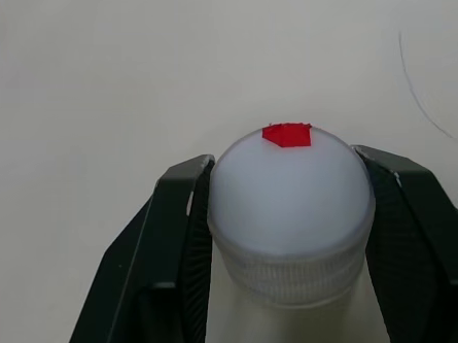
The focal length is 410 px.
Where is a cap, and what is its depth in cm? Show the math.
Location: (290, 190)
Opposite edges: (282, 307), (299, 124)
Size in the image = √((299 − 282)² + (307 − 124)²) = 184 px
Actual size ≈ 3.8 cm
Depth = focal length × actual size / size in the image = 410 × 3.8 / 184 = 8.5 cm
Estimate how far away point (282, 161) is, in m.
0.082
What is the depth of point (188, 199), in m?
0.071
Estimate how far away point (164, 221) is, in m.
0.066
